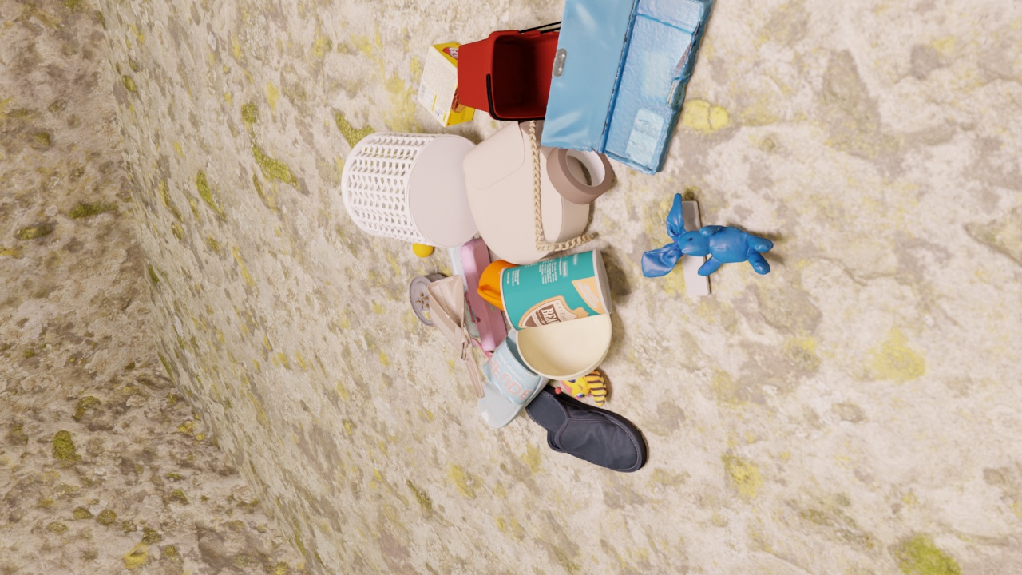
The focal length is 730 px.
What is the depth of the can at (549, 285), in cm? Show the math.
Endpoints: (501, 300), (608, 280)
Physical size ≈ 16.2 cm
Size in pixels = √((608 − 501)² + (300 − 280)²) = 109 px
Distance from the camera = focal length × physical size ÷ size in pixels = 730 × 16.2 ÷ 109 = 108.5 cm
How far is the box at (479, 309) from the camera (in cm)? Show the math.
Endpoints: (467, 242), (491, 351)
Physical size ≈ 20.6 cm
Size in pixels = √((491 − 467)² + (351 − 242)²) = 112 px
Distance from the camera = focal length × physical size ÷ size in pixels = 730 × 20.6 ÷ 112 = 134.3 cm
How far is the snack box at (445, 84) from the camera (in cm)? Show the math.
Endpoints: (433, 44), (452, 125)
Physical size ≈ 13.6 cm
Size in pixels = √((452 − 433)² + (125 − 44)²) = 83 px
Distance from the camera = focal length × physical size ÷ size in pixels = 730 × 13.6 ÷ 83 = 119.6 cm
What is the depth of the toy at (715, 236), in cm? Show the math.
Endpoints: (644, 252), (768, 251)
Physical size ≈ 15.6 cm
Size in pixels = √((768 − 644)² + (252 − 251)²) = 124 px
Distance from the camera = focal length × physical size ÷ size in pixels = 730 × 15.6 ÷ 124 = 91.8 cm
